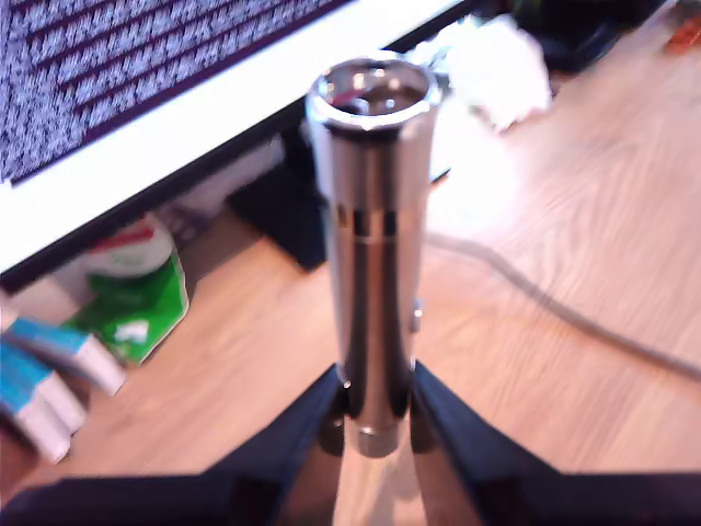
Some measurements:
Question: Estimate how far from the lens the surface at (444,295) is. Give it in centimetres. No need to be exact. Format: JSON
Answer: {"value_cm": 38}

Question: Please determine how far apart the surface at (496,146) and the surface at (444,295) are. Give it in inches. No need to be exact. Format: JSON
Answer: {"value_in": 8}

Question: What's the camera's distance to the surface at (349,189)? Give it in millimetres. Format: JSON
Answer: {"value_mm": 68}

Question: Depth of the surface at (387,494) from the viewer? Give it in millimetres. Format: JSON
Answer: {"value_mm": 288}

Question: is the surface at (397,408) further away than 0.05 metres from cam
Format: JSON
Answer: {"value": true}

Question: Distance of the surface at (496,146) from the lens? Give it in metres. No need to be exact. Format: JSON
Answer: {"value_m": 0.50}

